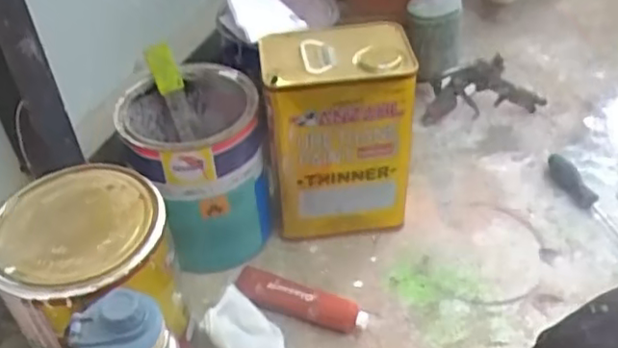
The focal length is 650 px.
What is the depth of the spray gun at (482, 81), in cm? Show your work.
Endpoints: (422, 117), (546, 102)
Physical size: about 18.7 cm
Size in the image = sqrt((546 - 422)^2 + (117 - 102)^2) = 125 px
Depth = focal length * physical size / size in the image = 650 * 18.7 / 125 = 97.2 cm
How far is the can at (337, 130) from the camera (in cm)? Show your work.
Endpoints: (337, 26), (337, 233)
Physical size: about 25.3 cm
Size in the image = 233 - 26 = 207 px
Depth = focal length * physical size / size in the image = 650 * 25.3 / 207 = 79.4 cm
